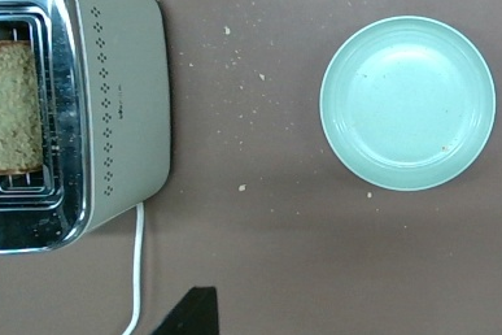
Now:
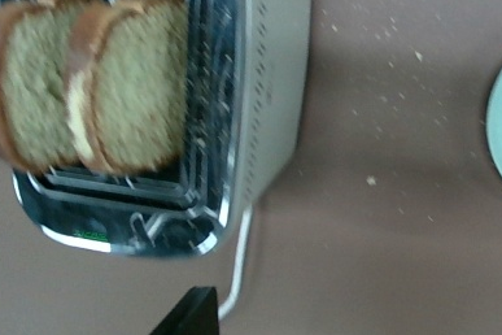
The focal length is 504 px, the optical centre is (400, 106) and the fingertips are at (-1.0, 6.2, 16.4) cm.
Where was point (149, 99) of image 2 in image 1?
[9, 117]
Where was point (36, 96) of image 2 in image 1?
out of view
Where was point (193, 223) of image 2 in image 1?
[58, 217]
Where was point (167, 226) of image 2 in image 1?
[37, 222]
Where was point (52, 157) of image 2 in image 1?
out of view
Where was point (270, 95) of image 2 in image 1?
[122, 111]
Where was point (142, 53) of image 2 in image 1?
out of view
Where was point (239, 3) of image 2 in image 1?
[74, 37]
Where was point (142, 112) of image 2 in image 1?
[3, 127]
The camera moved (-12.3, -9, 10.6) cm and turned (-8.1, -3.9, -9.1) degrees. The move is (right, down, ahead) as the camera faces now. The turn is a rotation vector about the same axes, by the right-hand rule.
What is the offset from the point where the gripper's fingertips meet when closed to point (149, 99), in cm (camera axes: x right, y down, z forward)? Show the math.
Match in image 1: (9, 117)
Lens distortion: small
Without the rotation = (9, 117) rotated by (8.1, 3.9, 9.1) degrees = (64, -11)
Parallax in y = -11 - 99 = -110 px
Pixels from centre = -11 - 106 = -117 px
Depth = (focal length * move down - pixels from centre * move ahead) / parallax = (504 * (-9) - (-117) * 10.6) / (-110) = (-4536 - (-1240.2)) / (-110) = -3295.8 / (-110) = 30.0 cm
Right of the camera ≈ -15.1 cm
Down from the camera ≈ -0.5 cm
From the fingertips = (right, down, depth) - fingertips = (-15.1, -0.5, 30.0) - (-1.0, 6.2, 16.4) = (-14.1, -6.7, 13.6) cm
Between the fingers? no
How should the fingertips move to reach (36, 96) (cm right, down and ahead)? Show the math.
Match in image 1: out of view, so can't triangulate
Depth by eye ≈ 28.4 cm
Right of the camera ≈ -20.7 cm
Down from the camera ≈ -0.6 cm
From the fingertips = (right, down, depth) - fingertips = (-20.7, -0.6, 28.4) - (-1.0, 6.2, 16.4) = (-19.7, -6.8, 12.0) cm
Between the fingers? no
